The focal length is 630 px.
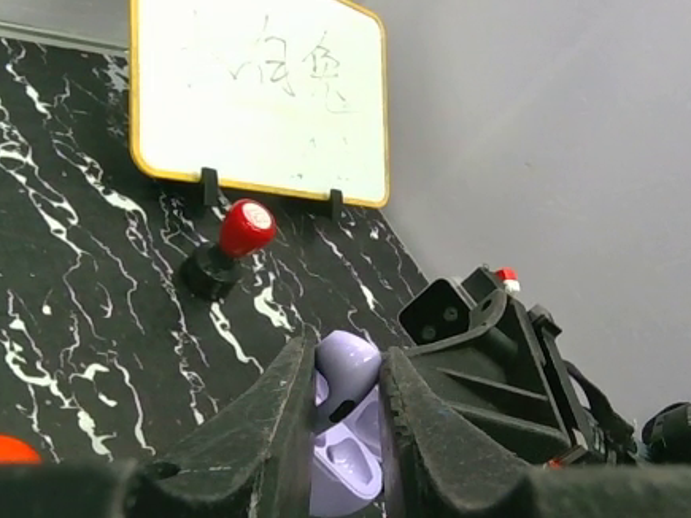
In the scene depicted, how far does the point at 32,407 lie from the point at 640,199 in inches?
21.16

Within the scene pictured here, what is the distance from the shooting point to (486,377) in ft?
0.853

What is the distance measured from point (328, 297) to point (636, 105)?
0.343 meters

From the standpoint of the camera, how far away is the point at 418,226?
0.741m

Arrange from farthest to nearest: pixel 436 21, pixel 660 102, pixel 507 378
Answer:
pixel 436 21 > pixel 660 102 > pixel 507 378

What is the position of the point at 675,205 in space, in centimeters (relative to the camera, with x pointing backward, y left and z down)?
(-57.4, -30.7, -4.9)

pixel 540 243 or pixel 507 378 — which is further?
pixel 540 243

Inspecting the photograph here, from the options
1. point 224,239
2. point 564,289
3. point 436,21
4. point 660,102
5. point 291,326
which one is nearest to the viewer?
point 224,239

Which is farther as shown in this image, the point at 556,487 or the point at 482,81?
the point at 482,81

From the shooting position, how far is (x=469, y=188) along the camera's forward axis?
0.699 m

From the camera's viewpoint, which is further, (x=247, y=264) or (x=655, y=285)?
(x=655, y=285)

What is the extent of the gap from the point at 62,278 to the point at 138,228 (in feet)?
0.271

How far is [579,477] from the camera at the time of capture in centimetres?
3.4

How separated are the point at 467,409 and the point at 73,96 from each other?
440 millimetres

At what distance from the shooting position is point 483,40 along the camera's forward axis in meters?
0.677

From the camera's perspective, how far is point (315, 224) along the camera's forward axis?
24.37 inches

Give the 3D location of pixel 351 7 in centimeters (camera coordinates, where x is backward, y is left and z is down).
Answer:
(-65.1, -0.7, -25.9)

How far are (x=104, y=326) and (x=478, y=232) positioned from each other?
16.98 inches

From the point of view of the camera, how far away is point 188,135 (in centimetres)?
49.8

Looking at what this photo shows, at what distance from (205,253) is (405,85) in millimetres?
386

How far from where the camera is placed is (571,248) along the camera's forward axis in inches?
25.00

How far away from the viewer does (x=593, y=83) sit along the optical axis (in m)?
0.610

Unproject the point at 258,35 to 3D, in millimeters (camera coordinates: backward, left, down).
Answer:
(-559, 77, -197)
